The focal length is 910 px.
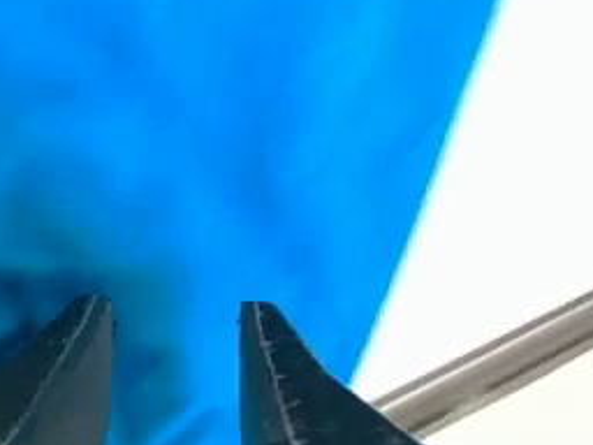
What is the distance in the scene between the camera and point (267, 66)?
0.204 m

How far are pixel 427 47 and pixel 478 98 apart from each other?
54 mm

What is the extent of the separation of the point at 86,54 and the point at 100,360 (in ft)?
0.206

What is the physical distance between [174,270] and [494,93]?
127 mm

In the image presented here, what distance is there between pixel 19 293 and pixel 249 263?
0.060 m

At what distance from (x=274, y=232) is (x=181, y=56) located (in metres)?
0.055

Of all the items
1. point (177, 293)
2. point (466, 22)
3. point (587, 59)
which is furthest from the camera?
point (587, 59)

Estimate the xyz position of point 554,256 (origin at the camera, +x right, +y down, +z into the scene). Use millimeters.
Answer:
(96, 13, 351)

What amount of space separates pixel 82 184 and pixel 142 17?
1.42 inches

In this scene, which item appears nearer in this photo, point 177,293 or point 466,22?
point 177,293

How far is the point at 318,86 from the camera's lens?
21.2cm

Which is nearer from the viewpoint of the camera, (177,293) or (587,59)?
(177,293)

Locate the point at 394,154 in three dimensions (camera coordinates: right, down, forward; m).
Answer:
(0.025, -0.018, 0.240)

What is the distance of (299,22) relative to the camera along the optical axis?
20.3 cm

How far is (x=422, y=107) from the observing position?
0.240 meters

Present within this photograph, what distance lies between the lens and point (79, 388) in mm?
120

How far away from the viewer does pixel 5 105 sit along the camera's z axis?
0.168 meters

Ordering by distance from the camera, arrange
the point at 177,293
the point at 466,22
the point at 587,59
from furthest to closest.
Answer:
the point at 587,59
the point at 466,22
the point at 177,293

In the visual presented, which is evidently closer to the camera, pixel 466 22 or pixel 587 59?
pixel 466 22

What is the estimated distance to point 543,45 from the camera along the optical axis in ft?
0.951

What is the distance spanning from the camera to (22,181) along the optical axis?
0.580ft

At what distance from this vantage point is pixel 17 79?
6.58 inches

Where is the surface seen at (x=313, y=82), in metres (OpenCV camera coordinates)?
(0.004, -0.032, 0.211)
